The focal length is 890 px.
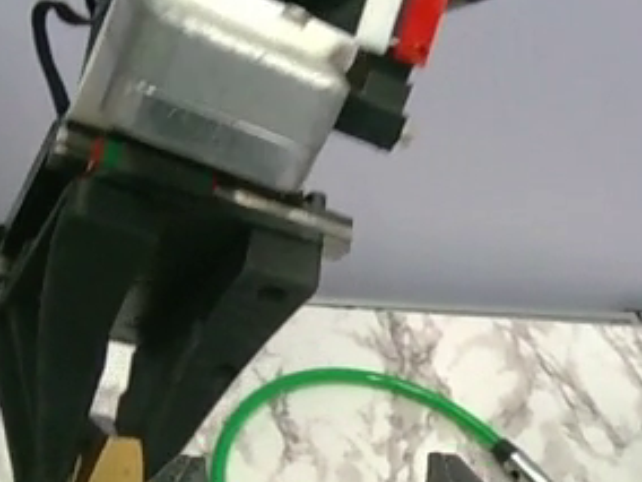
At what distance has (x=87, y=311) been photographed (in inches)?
8.66

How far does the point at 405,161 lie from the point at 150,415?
0.604 meters

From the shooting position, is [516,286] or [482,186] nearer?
[482,186]

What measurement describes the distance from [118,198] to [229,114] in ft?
0.164

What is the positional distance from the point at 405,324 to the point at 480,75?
241 mm

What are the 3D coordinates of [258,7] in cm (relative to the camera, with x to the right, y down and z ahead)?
(-1.1, -4.3, 17.2)

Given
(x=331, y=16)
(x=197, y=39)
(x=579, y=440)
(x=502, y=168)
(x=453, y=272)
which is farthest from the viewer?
(x=453, y=272)

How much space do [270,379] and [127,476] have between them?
1.759ft

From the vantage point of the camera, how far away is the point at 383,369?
2.641 feet

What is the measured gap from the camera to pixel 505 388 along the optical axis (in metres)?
0.819

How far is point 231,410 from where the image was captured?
0.730 metres

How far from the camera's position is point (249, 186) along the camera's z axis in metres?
0.228

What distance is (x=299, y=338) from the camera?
814 mm

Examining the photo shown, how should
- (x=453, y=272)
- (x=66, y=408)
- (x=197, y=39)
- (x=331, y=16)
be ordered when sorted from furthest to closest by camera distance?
1. (x=453, y=272)
2. (x=331, y=16)
3. (x=66, y=408)
4. (x=197, y=39)

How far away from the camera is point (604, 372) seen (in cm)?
86.7

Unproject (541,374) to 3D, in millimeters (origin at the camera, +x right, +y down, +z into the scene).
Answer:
(213, 129, 844)

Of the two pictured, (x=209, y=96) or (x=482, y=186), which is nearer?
(x=209, y=96)

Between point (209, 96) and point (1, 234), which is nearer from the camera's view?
point (209, 96)

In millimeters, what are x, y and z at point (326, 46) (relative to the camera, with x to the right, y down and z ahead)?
(1, -36, 175)

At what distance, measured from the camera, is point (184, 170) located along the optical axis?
21.9cm

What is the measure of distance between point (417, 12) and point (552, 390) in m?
0.708

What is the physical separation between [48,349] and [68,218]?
0.131 feet

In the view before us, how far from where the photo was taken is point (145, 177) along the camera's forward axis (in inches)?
8.36
